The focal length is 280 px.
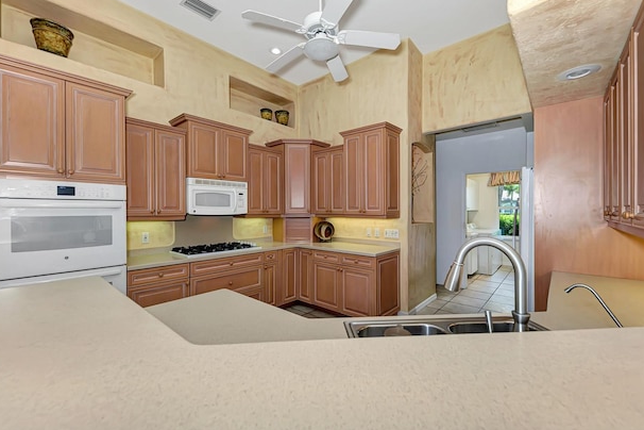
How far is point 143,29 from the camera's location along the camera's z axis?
3210mm

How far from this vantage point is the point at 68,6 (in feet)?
8.96

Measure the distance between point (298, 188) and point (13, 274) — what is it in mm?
2976

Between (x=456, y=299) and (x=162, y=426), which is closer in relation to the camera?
(x=162, y=426)

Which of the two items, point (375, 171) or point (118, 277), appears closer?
point (118, 277)

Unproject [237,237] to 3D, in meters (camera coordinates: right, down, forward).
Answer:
(-1.23, 0.33, 4.16)

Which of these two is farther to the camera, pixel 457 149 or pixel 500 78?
pixel 457 149

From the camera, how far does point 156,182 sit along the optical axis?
3.03 m

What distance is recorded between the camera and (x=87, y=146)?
238 centimetres

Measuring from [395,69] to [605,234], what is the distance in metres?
2.86

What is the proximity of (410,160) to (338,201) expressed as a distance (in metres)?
1.13

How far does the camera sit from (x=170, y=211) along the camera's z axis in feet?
10.3

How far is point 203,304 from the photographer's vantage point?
4.91 feet

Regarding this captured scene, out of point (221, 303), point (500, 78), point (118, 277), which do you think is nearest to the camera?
point (221, 303)

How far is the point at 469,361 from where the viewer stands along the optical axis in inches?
25.2

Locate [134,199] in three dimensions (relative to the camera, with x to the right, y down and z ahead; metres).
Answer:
(-1.87, -0.16, 2.86)

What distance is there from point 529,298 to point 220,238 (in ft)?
11.7

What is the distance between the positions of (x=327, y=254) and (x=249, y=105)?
2.75 metres

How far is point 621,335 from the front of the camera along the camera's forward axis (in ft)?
2.49

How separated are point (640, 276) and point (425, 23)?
3.17 meters

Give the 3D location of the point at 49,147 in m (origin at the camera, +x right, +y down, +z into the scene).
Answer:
(-2.09, -0.52, 2.20)

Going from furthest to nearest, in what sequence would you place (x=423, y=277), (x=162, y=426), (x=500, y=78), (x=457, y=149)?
1. (x=457, y=149)
2. (x=423, y=277)
3. (x=500, y=78)
4. (x=162, y=426)

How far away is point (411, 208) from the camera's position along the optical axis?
13.3 ft
